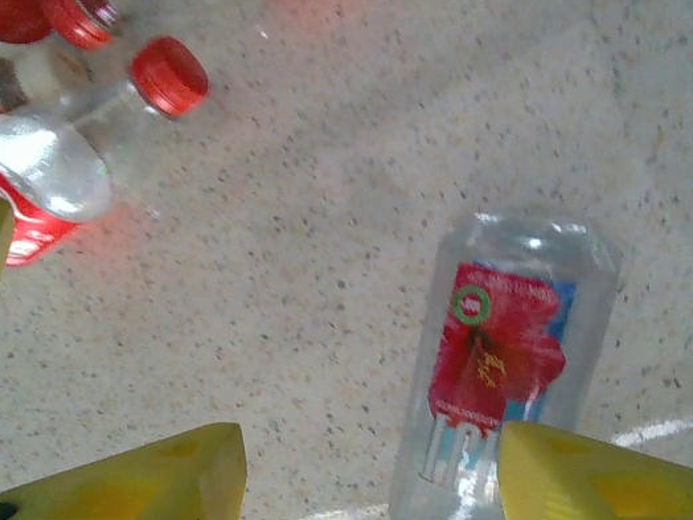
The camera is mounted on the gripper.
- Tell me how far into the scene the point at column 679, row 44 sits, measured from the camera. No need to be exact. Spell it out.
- One hundred ninety millimetres.
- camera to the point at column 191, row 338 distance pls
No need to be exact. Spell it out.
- Two hundred sixty-two millimetres.
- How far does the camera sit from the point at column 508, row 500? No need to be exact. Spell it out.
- Eighty-eight millimetres.
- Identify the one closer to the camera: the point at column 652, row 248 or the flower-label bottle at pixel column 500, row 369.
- The flower-label bottle at pixel column 500, row 369.
